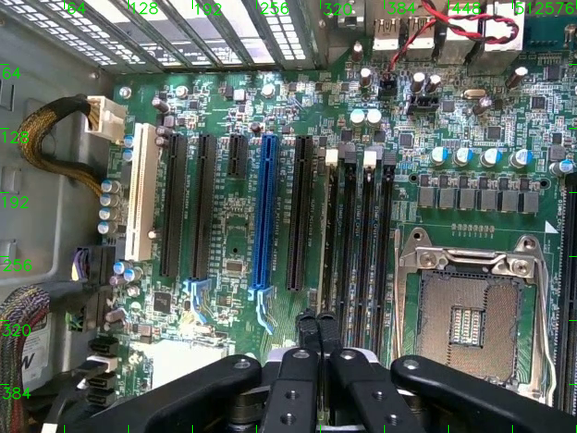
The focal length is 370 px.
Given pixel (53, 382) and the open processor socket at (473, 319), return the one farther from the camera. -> pixel (53, 382)
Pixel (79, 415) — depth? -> around 22.7 centimetres
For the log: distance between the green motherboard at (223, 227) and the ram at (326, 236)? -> around 6.5 centimetres
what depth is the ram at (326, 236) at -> around 21.2 centimetres
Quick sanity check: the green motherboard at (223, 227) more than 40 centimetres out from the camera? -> nope
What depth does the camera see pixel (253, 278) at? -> around 21.3 centimetres
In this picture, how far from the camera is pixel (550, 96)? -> around 19.4 centimetres
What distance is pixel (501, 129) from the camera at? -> around 19.7 centimetres
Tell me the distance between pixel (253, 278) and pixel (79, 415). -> around 14.5 centimetres
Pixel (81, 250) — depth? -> around 21.9 centimetres
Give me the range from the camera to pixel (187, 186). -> around 23.4 centimetres
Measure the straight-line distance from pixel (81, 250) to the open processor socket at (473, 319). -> around 23.0 centimetres
